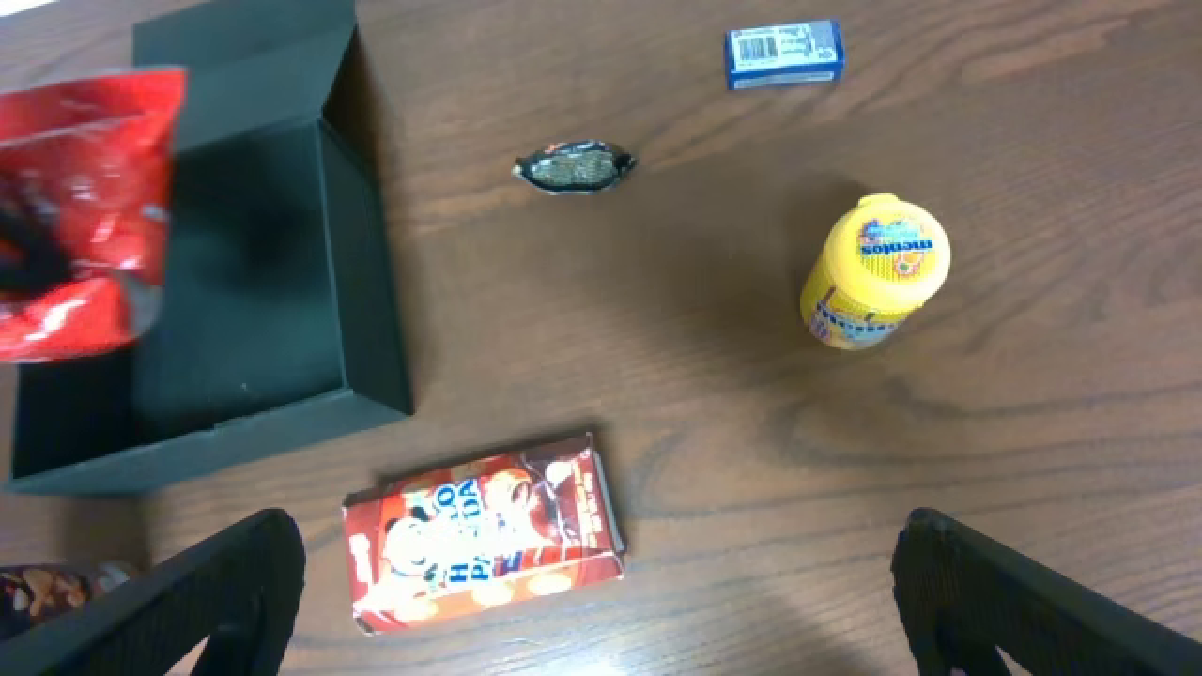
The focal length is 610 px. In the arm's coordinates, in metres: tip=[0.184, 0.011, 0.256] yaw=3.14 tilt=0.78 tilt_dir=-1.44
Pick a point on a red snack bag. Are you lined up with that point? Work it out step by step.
Red snack bag: at (85, 128)
Where the gripper would land if lowered straight down: (659, 556)
Gap right in the image ≈ -0.239 m
Gap up in the image ≈ 0.176 m
Image right, in the arm's axes = (cos(yaw), sin(yaw)) = (cos(3.14), sin(3.14)) = (-1.000, 0.002)
Image up, in the arm's axes = (-sin(yaw), cos(yaw)) = (-0.002, -1.000)
Move = gap right · image right + gap up · image up = -0.239 · (-1.000, 0.002) + 0.176 · (-0.002, -1.000) = (0.239, -0.176) m
New position = tip + move = (0.184, 0.011) + (0.239, -0.176) = (0.423, -0.165) m
Length of the move = √(0.239² + (-0.176)²) = 0.297 m
Lined up (within 0.02 m)? 0.297 ≥ 0.02, so no
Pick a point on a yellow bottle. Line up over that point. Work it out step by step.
Yellow bottle: at (878, 275)
Where the gripper would land if lowered straight down: (659, 556)
Gap right in the image ≈ 0.110 m
Gap up in the image ≈ 0.125 m
Image right, in the arm's axes = (cos(yaw), sin(yaw)) = (cos(3.14), sin(3.14)) = (-1.000, 0.002)
Image up, in the arm's axes = (-sin(yaw), cos(yaw)) = (-0.002, -1.000)
Move = gap right · image right + gap up · image up = 0.110 · (-1.000, 0.002) + 0.125 · (-0.002, -1.000) = (-0.110, -0.125) m
New position = tip + move = (0.184, 0.011) + (-0.110, -0.125) = (0.074, -0.114) m
Length of the move = √((-0.110)² + (-0.125)²) = 0.167 m
Lined up to begin with (within 0.02 m)? 0.167 ≥ 0.02, so no
